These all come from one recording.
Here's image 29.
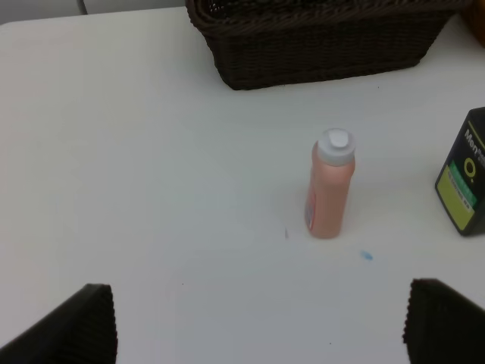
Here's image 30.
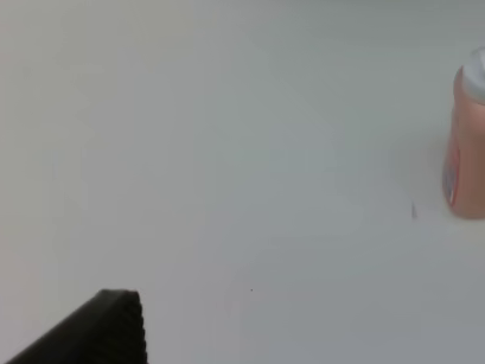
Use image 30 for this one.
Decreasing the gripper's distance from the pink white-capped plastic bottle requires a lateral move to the right.
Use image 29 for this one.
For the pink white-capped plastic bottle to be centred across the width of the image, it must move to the left.
